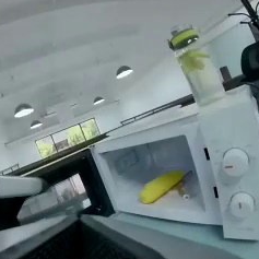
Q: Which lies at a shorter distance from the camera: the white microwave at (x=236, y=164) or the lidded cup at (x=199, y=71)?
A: white microwave
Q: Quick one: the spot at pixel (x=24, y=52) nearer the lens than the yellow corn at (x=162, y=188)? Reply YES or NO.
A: NO
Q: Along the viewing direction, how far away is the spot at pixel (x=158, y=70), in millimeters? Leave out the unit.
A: 5411
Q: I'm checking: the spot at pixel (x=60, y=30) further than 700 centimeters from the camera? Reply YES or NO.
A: NO
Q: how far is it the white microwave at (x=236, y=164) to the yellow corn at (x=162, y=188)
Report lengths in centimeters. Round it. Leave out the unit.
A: 27
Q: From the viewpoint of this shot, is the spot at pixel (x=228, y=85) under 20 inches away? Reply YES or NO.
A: NO
